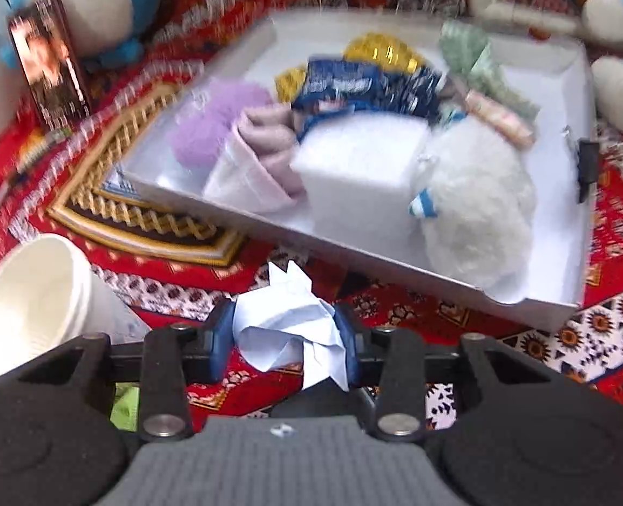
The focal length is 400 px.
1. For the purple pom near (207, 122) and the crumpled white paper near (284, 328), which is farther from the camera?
the purple pom
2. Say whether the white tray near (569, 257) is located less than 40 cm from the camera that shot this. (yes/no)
yes
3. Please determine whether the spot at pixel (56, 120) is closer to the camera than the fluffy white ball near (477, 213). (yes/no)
no
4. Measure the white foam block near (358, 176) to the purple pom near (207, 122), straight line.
12.7 cm
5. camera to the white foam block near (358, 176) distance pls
19.2 cm
